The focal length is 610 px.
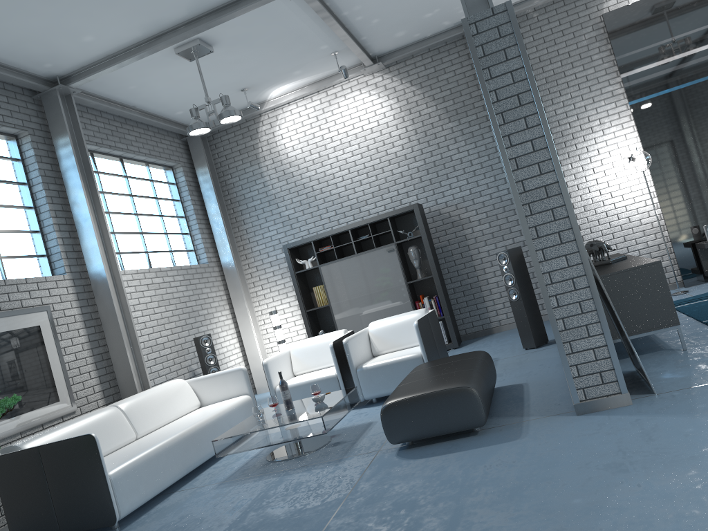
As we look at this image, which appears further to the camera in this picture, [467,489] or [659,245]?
[659,245]

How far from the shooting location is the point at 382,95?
8477 mm

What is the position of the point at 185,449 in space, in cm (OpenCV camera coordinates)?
(-132, 144, 480)

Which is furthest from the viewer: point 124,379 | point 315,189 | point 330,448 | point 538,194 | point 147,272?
point 315,189

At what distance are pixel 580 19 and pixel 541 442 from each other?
6.25 metres

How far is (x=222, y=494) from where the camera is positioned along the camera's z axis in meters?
4.15

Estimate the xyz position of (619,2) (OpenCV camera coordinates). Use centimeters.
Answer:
(329, -327, 761)

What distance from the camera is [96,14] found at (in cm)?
534

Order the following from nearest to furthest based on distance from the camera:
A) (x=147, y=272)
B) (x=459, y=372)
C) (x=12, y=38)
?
1. (x=459, y=372)
2. (x=12, y=38)
3. (x=147, y=272)

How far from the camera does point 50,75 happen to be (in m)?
6.21

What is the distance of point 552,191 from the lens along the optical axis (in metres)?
3.65

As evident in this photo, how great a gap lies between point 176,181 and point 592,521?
7700 millimetres

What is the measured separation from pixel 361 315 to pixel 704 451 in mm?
5608

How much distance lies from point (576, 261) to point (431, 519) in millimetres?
1753

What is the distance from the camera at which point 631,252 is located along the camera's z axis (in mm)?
7692

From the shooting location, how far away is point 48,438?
14.5ft

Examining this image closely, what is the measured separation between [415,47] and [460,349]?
399 centimetres

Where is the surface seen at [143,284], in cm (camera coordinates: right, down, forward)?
(-247, 22, 719)

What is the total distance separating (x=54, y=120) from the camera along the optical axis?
246 inches

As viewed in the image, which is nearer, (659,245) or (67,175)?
(67,175)

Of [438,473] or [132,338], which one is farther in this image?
[132,338]

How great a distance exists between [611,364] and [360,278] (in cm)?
470

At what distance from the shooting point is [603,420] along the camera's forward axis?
11.3 feet
